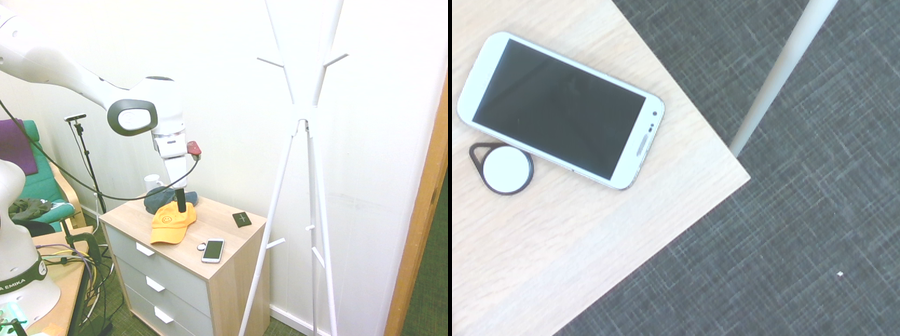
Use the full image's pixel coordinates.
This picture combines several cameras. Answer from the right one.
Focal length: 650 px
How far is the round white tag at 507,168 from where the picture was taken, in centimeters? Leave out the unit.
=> 42.2
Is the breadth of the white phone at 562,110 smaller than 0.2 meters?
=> yes
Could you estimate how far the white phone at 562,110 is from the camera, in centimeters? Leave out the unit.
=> 42.1
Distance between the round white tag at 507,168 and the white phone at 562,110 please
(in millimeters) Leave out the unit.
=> 52
